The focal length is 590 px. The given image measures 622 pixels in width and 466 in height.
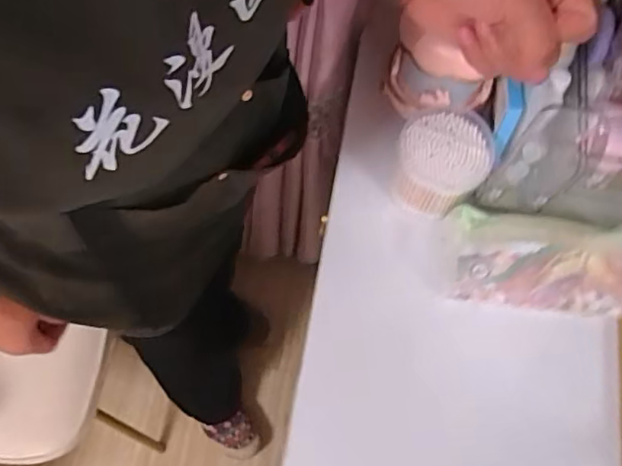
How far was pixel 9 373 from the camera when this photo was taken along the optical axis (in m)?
0.876

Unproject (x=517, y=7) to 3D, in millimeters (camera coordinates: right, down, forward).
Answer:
(124, -136, 363)

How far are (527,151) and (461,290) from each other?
0.159 m

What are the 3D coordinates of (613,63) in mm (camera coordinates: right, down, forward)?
(276, -155, 559)

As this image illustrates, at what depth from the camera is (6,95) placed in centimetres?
21.6

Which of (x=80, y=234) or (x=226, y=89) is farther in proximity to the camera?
(x=80, y=234)

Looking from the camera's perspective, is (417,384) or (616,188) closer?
(616,188)

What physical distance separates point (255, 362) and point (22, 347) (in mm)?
776

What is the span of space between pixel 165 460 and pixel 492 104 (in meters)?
0.980

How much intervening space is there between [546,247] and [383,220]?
1.502 ft

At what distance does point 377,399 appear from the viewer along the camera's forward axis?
0.940 meters

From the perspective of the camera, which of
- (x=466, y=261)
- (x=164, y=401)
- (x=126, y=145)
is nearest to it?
(x=126, y=145)

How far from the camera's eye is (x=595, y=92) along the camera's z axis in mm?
565

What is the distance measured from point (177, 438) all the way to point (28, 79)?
3.727 ft

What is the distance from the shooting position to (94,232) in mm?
432

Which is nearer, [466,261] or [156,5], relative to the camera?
[156,5]

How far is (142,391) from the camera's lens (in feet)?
4.069

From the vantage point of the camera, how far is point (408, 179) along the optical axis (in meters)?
0.582

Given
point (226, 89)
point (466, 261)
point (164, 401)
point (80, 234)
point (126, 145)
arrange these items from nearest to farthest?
point (126, 145) < point (226, 89) < point (80, 234) < point (466, 261) < point (164, 401)

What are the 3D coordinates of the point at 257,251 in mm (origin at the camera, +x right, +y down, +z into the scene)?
(-126, 44, 1371)

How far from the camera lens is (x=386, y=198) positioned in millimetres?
1007

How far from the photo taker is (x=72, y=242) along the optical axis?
43.7 cm

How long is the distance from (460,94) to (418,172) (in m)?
0.097
